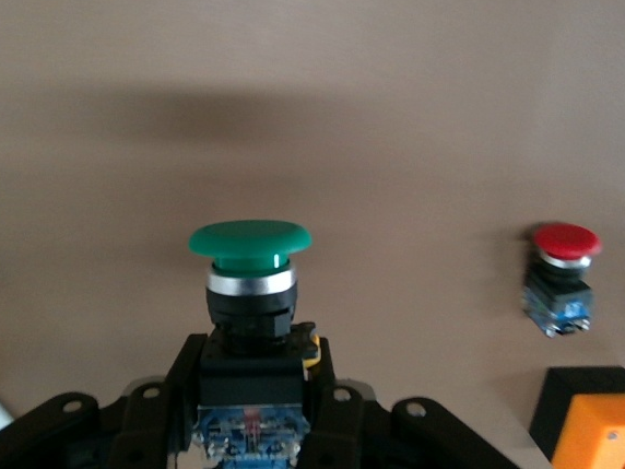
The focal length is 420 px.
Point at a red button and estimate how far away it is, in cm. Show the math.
Pixel: (563, 272)
Endpoints: (552, 336), (567, 223)
Span in pixels = √((567 - 552)² + (336 - 223)²) = 114 px
Physical span ≈ 8.5 cm
Distance = focal length · physical span / span in pixels = 420 · 8.5 / 114 = 31.3 cm
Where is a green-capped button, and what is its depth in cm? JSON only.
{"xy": [249, 241], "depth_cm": 14.0}
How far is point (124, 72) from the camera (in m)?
0.255
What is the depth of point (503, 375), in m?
0.360
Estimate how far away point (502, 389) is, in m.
0.365
